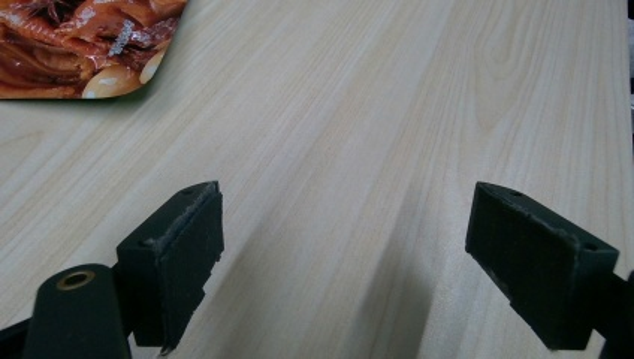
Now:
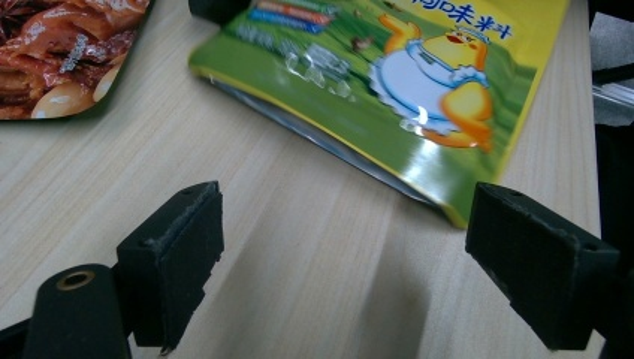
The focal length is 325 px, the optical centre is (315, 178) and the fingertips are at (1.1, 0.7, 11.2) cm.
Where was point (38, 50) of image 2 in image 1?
[88, 33]
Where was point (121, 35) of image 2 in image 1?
[165, 22]
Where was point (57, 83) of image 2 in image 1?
[106, 65]
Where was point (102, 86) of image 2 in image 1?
[148, 69]
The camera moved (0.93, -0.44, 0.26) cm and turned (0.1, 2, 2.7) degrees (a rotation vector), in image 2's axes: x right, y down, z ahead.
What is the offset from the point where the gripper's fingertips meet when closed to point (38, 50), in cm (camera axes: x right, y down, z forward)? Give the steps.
In image 1: (88, 33)
Lens distortion: small
With the camera's turn undone = (88, 33) rotated by (-0.1, -2, -2.7) degrees = (64, 41)
Parallax in x = 64 - 38 = 26 px
Pixels from centre = 64 - 315 = -251 px
Depth = (focal length * move right - pixels from centre * move ahead) / parallax = (325 * 0.93 - (-251) * 0.26) / 26 = (302.25 - (-65.26)) / 26 = 367.51 / 26 = 14.1 cm
Right of the camera ~ -12.2 cm
Down from the camera ~ -5.6 cm
Offset = (right, down, depth) - fingertips = (-12.2, -5.6, 14.1) - (1.1, 0.7, 11.2) = (-13.3, -6.3, 2.9) cm
Would closing now pinch that exact spot? no
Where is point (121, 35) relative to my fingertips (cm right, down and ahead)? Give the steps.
In image 1: (165, 22)
Lens distortion: small
With the camera's turn undone = (165, 22) rotated by (-0.1, -2, -2.7) degrees = (144, 28)
Parallax in x = 144 - 121 = 23 px
Pixels from centre = 144 - 315 = -171 px
Depth = (focal length * move right - pixels from centre * move ahead) / parallax = (325 * 0.93 - (-171) * 0.26) / 23 = (302.25 - (-44.46)) / 23 = 346.71 / 23 = 15.1 cm
Right of the camera = (x - centre x) * depth / focal length = (121 - 315) * 15.1 / 325 = -9.0 cm
Down from the camera = (y - centre y) * depth / focal length = (35 - 178) * 15.1 / 325 = -6.6 cm
Offset = (right, down, depth) - fingertips = (-9.0, -6.6, 15.1) - (1.1, 0.7, 11.2) = (-10.1, -7.3, 3.9) cm
Would closing now pinch that exact spot? no
